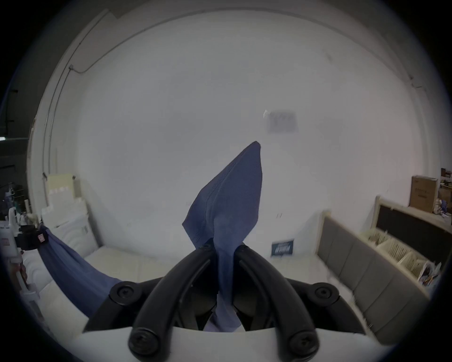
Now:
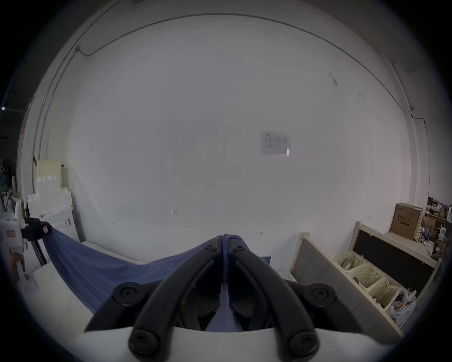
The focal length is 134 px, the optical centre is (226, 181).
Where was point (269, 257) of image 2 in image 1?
[292, 241]
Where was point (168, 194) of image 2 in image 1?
[181, 186]
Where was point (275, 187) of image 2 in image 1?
[288, 165]
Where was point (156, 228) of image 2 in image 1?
[172, 222]
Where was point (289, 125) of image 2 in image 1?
[292, 101]
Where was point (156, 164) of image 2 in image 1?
[166, 158]
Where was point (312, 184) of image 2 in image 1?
[325, 157]
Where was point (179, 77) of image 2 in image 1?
[176, 73]
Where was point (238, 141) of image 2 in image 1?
[244, 122]
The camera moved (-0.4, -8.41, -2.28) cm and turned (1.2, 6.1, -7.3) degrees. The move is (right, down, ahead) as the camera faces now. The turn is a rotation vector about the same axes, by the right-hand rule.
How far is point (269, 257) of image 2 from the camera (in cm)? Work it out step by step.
Same point in image 1: (292, 241)
Lens distortion: too large to triangulate
Depth by eye ~ 90.6 cm
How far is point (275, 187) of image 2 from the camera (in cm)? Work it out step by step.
Same point in image 1: (288, 165)
Lens distortion: too large to triangulate
Depth by eye ~ 85.9 cm
